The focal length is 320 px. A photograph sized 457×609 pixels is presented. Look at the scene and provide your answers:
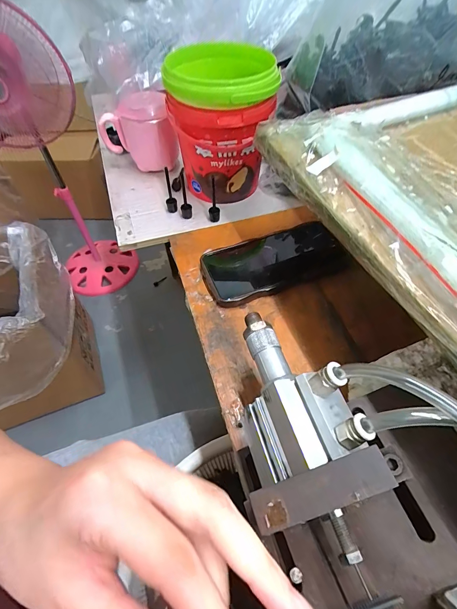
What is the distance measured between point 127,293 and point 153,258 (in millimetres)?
211

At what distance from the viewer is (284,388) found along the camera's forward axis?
0.198 meters

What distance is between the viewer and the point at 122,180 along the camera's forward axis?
493 mm

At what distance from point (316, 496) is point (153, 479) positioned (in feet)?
0.261

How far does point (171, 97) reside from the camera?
360mm

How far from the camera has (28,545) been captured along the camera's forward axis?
12.6 centimetres

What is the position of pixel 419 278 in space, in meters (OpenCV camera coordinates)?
(0.111, -0.015, 0.185)

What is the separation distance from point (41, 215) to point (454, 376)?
1773 mm

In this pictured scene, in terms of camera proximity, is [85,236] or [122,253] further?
[122,253]

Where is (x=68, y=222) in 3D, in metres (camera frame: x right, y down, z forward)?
(-0.794, -0.408, 1.573)

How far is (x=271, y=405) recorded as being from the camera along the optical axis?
19.8 centimetres

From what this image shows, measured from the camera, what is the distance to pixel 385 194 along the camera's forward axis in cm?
21.7

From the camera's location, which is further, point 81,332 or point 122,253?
point 122,253

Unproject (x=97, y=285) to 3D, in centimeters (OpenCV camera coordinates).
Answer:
(-52.8, -7.8, 128.2)

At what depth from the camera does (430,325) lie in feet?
0.573

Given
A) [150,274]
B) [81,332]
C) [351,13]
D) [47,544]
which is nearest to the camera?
[47,544]

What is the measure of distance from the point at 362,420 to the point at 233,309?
0.193 m

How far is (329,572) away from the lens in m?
0.191

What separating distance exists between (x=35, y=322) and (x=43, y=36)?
1.970 feet

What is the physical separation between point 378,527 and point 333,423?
0.078m

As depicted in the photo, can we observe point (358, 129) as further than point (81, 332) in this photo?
No

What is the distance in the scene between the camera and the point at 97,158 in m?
1.259

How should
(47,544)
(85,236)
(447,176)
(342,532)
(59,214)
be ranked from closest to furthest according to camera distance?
(47,544) → (342,532) → (447,176) → (85,236) → (59,214)
